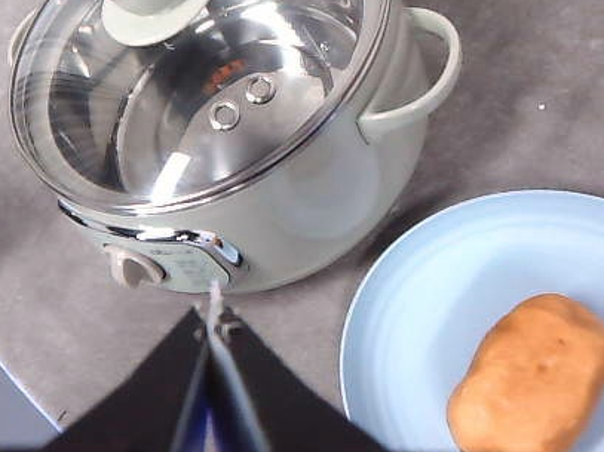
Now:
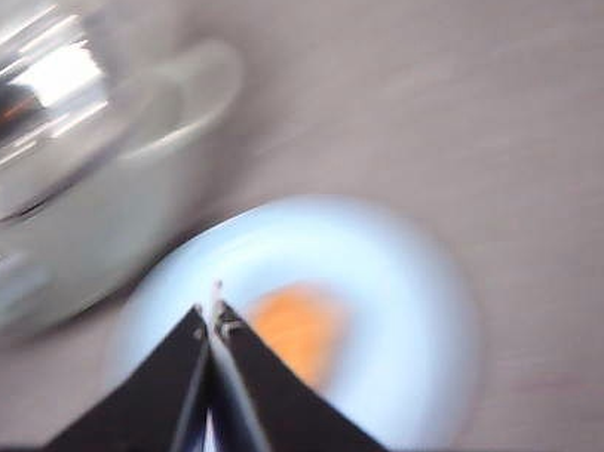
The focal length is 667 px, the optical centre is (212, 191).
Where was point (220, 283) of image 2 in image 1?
[452, 276]
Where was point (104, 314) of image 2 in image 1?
[313, 288]
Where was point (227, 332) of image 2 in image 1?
on the gripper
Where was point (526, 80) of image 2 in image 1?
out of view
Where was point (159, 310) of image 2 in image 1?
[375, 296]
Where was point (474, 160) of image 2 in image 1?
out of view
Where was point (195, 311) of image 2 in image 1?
on the gripper
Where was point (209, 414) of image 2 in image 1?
on the gripper
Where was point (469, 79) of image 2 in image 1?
out of view
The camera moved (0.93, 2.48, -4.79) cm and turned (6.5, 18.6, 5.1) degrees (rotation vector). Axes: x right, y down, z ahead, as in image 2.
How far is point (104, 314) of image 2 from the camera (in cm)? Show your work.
In image 1: (313, 288)
Lens distortion: small
Without the rotation = (313, 288) rotated by (-6.5, -18.6, -5.1) degrees = (106, 368)
Disparity in y = 368 − 314 = 54 px
Pixels from centre = 368 − 191 = 177 px
Depth = (focal length × move down − pixels from centre × move ahead) ÷ disparity = (667 × 2.48 − 177 × (-4.79)) ÷ 54 = (1654.16 − (-847.83)) ÷ 54 = 2501.99 ÷ 54 = 46.3 cm
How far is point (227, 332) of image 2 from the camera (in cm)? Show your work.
In image 1: it moves with the camera, so can't triangulate
Depth ≈ 11.5 cm
